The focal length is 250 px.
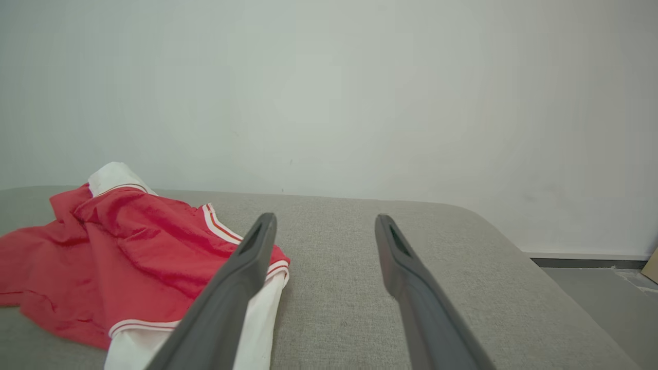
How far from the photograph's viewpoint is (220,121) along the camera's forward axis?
2.298ft

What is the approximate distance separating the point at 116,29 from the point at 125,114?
216 mm

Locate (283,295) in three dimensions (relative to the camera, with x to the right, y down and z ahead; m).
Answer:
(-0.043, 0.113, 0.257)

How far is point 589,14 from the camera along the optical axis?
56.9cm

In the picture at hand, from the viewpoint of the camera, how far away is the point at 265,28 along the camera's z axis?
609 mm

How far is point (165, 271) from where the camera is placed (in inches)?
9.94

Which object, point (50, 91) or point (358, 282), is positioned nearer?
point (358, 282)

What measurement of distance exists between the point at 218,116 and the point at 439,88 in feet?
1.94

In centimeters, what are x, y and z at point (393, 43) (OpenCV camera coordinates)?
(16.5, -34.6, 61.3)

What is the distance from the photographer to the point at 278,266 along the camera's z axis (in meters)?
0.23

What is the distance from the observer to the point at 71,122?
72.0 cm

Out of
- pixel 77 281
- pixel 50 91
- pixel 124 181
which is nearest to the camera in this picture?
pixel 77 281

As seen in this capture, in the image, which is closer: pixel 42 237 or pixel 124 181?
pixel 42 237

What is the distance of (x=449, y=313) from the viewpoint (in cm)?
6.4

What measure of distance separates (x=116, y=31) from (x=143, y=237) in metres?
0.65

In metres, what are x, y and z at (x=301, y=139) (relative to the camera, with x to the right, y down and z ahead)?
(-0.069, -0.128, 0.713)

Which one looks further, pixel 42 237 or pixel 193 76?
pixel 193 76

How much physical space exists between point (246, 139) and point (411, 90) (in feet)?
1.53

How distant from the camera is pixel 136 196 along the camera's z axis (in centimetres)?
32.0

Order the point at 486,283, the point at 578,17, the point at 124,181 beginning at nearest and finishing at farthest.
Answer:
the point at 486,283
the point at 124,181
the point at 578,17

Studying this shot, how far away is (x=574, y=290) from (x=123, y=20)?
62.09 inches

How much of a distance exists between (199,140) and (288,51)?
0.35 m

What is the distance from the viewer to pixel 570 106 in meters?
0.66
